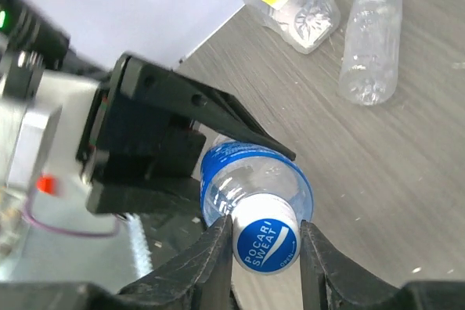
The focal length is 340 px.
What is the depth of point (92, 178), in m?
0.209
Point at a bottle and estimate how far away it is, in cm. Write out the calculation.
Position in the image: (369, 66)
Edges: (344, 50), (398, 53)
Span in the image = sqrt((398 - 344)**2 + (53 - 50)**2) = 54 px
Actual span ~ 6.1 cm
Depth = focal length * actual span / span in the image = 340 * 6.1 / 54 = 38.4 cm
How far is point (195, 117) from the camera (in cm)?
21.7
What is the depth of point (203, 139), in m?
0.272
